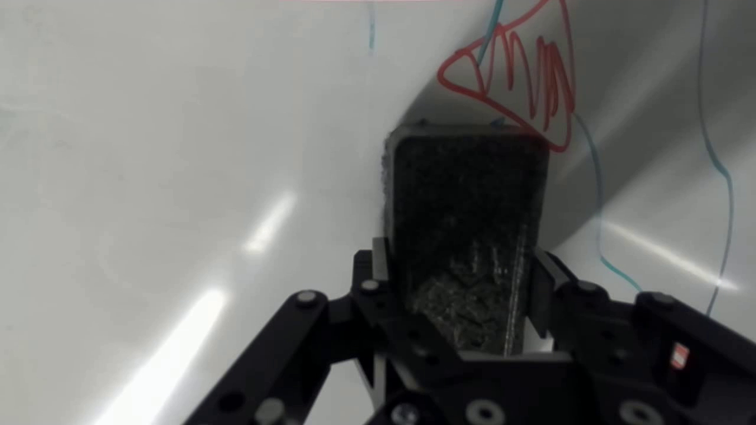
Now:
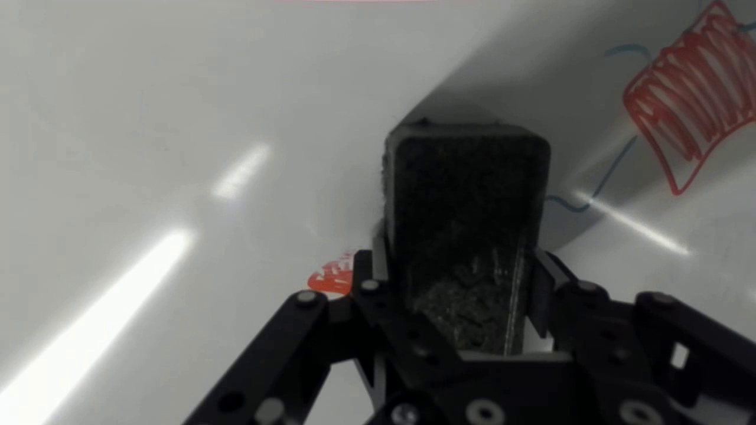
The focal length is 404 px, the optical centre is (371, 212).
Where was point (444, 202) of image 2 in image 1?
moved
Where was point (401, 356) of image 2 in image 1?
on the gripper
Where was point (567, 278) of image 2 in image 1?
on the gripper
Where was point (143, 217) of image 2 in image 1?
out of view
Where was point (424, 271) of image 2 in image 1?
moved
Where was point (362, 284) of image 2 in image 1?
on the gripper
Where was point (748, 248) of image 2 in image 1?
out of view
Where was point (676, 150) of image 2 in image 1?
hidden
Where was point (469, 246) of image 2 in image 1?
moved
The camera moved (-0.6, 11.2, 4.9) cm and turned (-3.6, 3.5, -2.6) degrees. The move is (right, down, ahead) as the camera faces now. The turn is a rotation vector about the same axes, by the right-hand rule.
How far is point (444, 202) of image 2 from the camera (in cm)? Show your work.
In image 1: it moved, so can't triangulate
Depth ≈ 13.0 cm
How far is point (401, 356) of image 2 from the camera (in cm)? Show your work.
In image 1: it moves with the camera, so can't triangulate
Depth ≈ 8.9 cm
